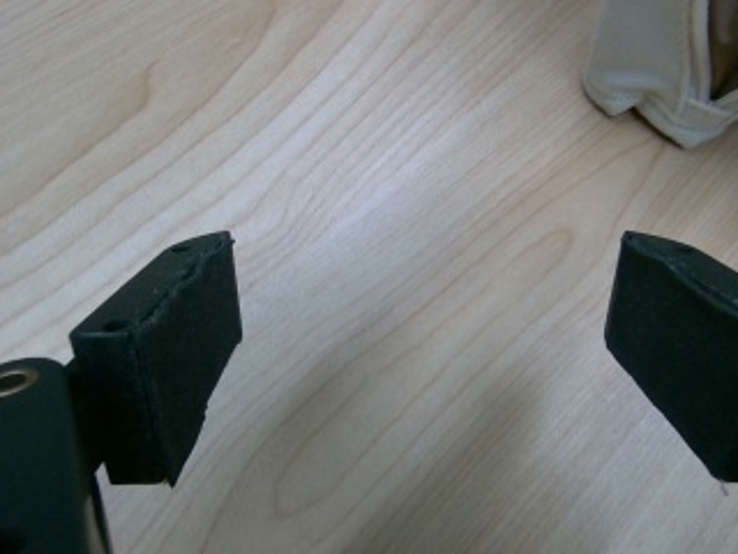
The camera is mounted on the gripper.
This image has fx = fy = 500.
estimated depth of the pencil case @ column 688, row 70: 128 millimeters
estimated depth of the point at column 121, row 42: 169 millimeters
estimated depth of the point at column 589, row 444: 118 millimeters
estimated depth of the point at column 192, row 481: 117 millimeters
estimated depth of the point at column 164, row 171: 148 millimeters
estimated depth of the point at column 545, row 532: 111 millimeters
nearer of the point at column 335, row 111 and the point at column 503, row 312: The point at column 503, row 312
